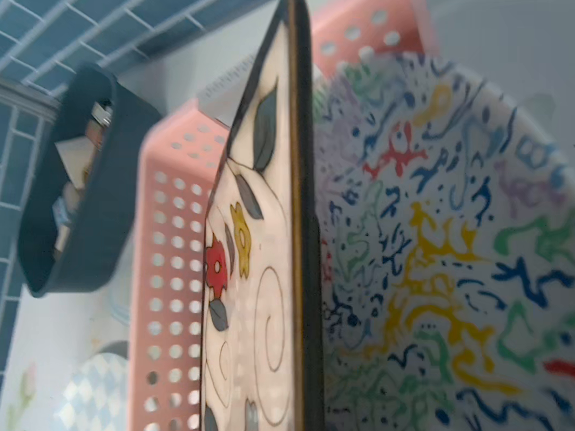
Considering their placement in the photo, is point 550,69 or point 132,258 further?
point 132,258

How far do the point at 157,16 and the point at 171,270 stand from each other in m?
0.322

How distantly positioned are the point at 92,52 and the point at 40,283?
1.010ft

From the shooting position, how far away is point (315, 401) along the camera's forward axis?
0.070m

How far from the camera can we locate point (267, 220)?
0.342 feet

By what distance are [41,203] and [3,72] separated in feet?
0.897

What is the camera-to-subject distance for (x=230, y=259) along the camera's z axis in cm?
15.8

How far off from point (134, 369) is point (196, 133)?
0.154 metres

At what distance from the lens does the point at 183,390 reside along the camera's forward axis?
0.803 feet

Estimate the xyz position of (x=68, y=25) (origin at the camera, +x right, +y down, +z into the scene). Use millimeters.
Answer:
(-279, -225, 490)

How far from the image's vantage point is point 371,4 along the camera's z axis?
0.585 feet

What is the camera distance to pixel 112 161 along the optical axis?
39.2 centimetres

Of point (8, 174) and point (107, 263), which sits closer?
point (107, 263)

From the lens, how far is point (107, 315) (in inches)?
17.00

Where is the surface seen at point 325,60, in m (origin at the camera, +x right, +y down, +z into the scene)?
(0.022, -0.079, 0.205)

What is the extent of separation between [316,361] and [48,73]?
0.699m

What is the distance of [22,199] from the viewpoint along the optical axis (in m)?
0.681

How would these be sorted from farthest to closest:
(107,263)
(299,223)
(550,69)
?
(107,263), (550,69), (299,223)

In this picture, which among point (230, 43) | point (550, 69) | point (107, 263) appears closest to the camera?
point (550, 69)

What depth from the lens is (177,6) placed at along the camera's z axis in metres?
0.433

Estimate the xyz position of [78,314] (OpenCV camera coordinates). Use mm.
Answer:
(-276, 124, 480)

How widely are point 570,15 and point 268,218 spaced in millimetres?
211

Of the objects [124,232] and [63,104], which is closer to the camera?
[124,232]
